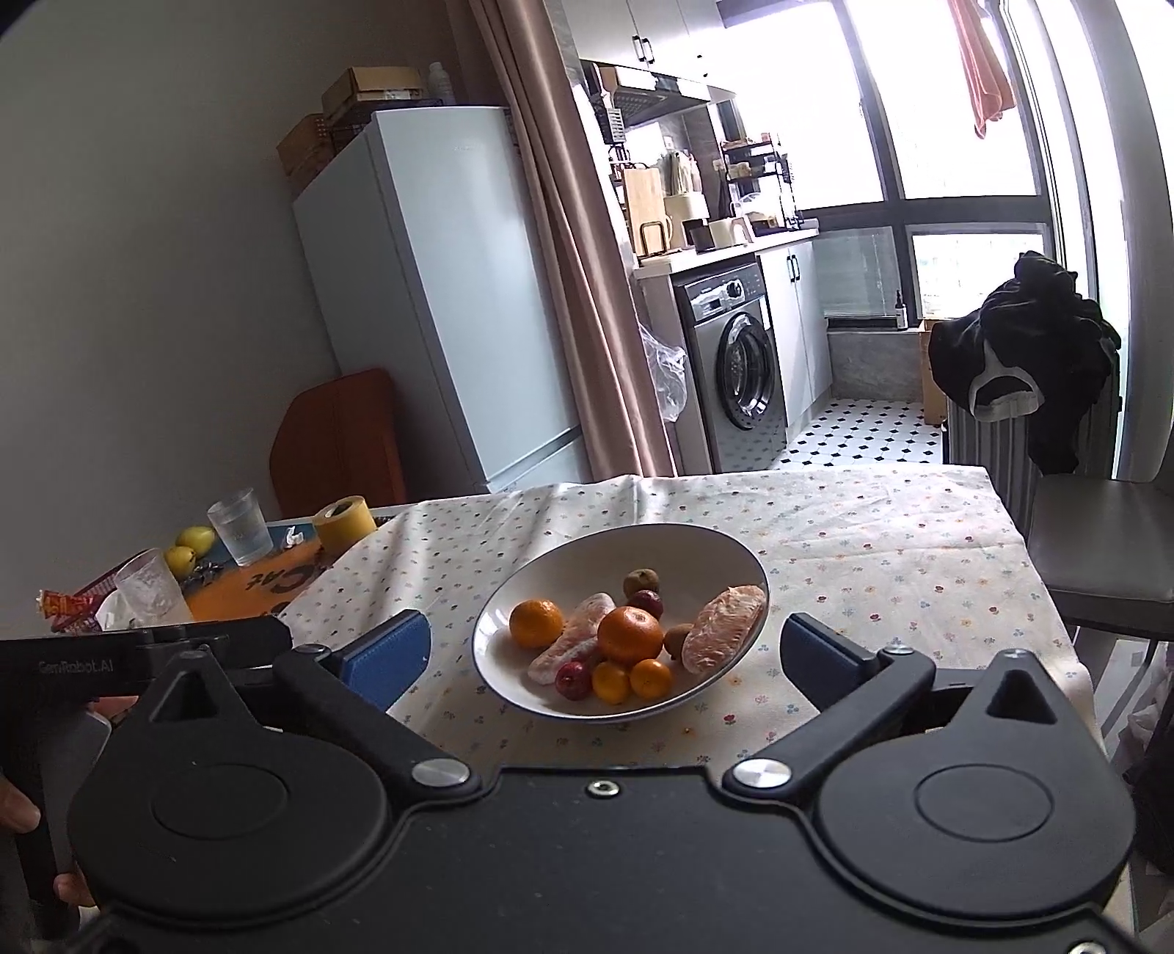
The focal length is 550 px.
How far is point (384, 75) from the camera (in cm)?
95.1
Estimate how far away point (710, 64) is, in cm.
197.3
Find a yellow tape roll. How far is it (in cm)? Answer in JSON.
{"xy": [340, 525], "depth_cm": 64.5}
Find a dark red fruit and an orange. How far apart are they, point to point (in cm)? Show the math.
Dark red fruit: pixel (572, 680), depth ≈ 32.9 cm
Orange: pixel (629, 634), depth ≈ 33.8 cm
Gap in the image plane ≈ 4.6 cm
Depth gap = 33.8 − 32.9 = 0.9 cm
Total distance = √(gap in the image plane² + depth gap²) = √(4.6² + 0.9²) = 4.7 cm
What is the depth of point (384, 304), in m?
1.14
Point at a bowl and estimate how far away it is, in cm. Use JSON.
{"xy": [698, 561], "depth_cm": 41.3}
